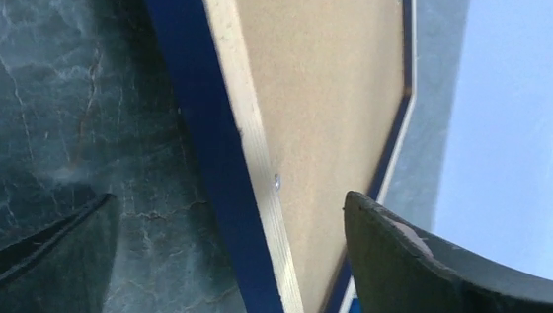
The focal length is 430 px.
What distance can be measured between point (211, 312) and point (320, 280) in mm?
71

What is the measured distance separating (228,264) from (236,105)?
0.127 m

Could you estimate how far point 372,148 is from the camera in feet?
1.150

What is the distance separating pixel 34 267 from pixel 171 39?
6.7cm

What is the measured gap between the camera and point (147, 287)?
0.175 metres

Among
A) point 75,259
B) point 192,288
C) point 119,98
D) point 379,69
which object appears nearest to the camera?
point 75,259

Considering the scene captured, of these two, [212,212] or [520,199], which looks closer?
[212,212]

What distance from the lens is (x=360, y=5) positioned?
0.288 m

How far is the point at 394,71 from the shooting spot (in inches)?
15.66

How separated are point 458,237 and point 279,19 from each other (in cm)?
72.8

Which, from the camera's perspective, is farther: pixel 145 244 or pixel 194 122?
pixel 145 244

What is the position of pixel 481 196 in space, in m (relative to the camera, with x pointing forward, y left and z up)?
(0.796, -0.362, -0.072)

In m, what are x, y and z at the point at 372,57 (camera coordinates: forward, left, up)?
(0.328, -0.071, 0.074)

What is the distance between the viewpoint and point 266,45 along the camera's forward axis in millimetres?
180

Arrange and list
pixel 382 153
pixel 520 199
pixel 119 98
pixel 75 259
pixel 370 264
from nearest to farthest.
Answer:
1. pixel 75 259
2. pixel 370 264
3. pixel 119 98
4. pixel 382 153
5. pixel 520 199

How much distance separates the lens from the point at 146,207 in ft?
0.551

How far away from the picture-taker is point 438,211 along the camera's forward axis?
822 mm

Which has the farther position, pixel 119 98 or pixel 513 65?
pixel 513 65

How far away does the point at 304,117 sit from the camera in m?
0.223

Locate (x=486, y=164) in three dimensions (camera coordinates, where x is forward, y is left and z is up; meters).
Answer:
(0.798, -0.372, -0.014)

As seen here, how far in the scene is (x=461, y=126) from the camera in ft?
2.689

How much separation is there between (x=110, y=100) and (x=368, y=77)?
0.723 ft

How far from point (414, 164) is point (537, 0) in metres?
0.447
